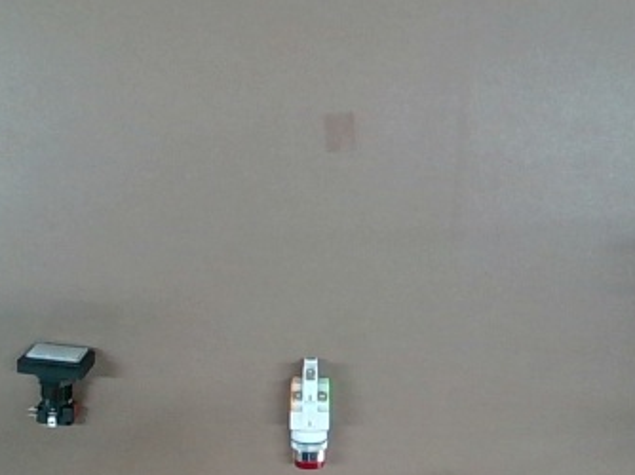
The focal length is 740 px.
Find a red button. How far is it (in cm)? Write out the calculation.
Location: (312, 413)
Edge pixels: (308, 358), (308, 468)
Apparent span = 468 - 358 = 110 px
Actual span ≈ 8.4 cm
Distance from the camera = focal length * actual span / apparent span = 740 * 8.4 / 110 = 56.5 cm
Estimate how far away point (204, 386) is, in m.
0.589
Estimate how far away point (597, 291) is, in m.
0.589
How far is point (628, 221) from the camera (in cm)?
58.5
